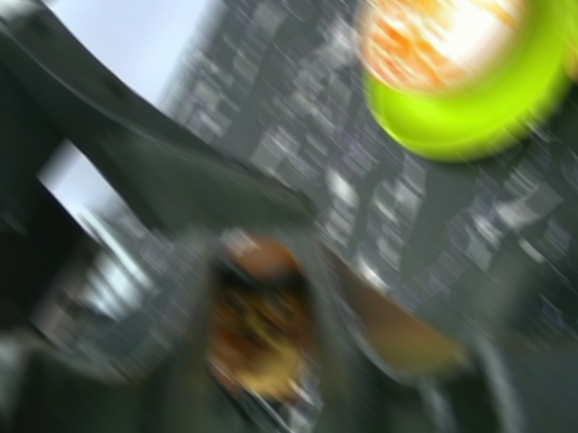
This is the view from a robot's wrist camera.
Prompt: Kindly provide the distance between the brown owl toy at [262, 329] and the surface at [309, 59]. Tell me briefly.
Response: ~0.419 m

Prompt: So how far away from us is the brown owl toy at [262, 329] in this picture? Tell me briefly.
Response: I'd say 0.140 m.

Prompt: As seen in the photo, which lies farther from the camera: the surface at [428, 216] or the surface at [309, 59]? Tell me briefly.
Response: I think the surface at [309, 59].

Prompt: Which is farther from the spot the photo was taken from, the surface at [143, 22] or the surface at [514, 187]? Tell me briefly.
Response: My answer is the surface at [143, 22].

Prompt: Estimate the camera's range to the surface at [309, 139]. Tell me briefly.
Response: Roughly 0.491 m.

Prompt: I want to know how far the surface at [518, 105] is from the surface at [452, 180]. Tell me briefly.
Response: About 0.065 m.

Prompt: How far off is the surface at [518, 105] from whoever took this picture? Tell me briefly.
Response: Looks like 0.356 m.

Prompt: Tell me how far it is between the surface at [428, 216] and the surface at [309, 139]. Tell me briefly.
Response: approx 0.144 m

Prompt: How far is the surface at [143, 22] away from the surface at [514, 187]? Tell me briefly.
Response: About 0.488 m apart.

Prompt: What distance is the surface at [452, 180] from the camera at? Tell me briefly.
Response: Depth: 0.385 m.

